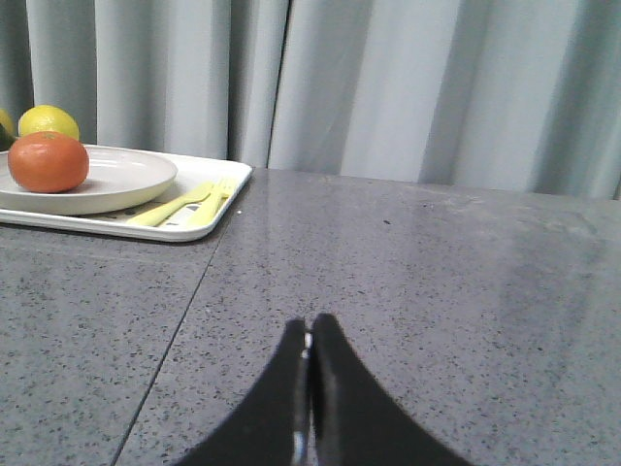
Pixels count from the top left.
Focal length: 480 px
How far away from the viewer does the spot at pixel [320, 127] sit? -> 28 in
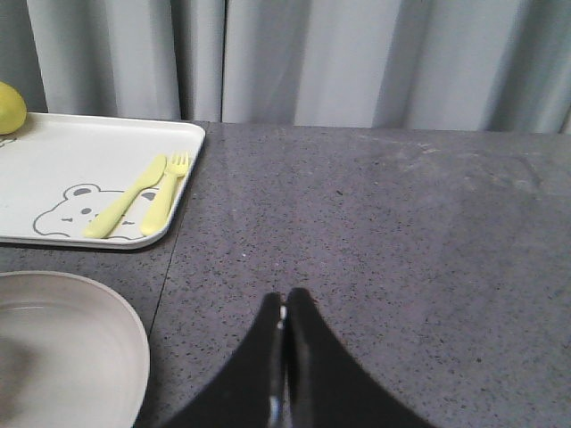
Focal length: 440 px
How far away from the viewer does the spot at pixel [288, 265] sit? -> 16 in
